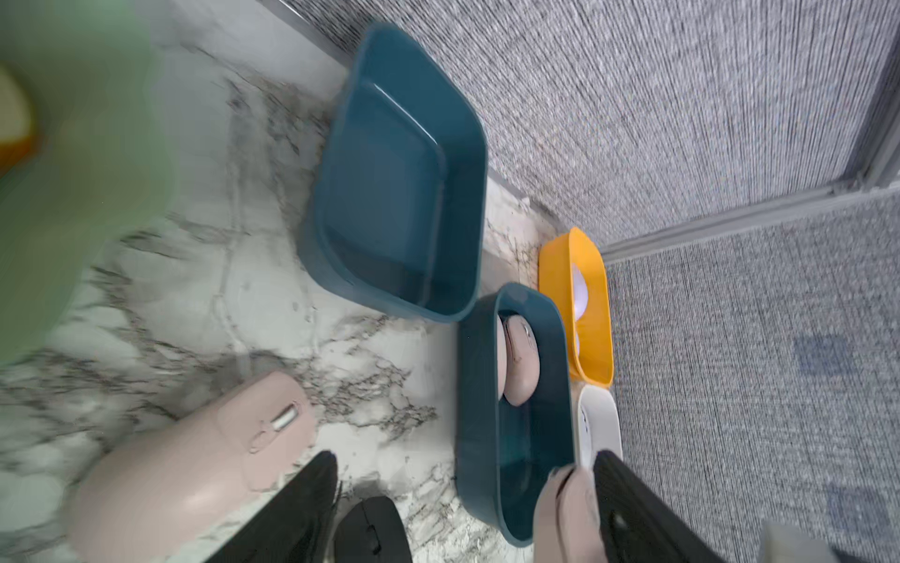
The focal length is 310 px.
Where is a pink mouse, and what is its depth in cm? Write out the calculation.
Pixel: (167, 485)
Endpoints: (165, 429), (217, 521)
Span in pixels = sqrt((217 - 165)^2 + (521 - 429)^2) = 106 px
Physical span ≈ 5.3 cm
Distance = focal length * physical span / span in pixels = 310 * 5.3 / 106 = 15.5 cm
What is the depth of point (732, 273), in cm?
66.8
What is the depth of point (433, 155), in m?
0.38
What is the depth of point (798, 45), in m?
0.35
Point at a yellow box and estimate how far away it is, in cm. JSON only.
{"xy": [570, 249], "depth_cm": 48.8}
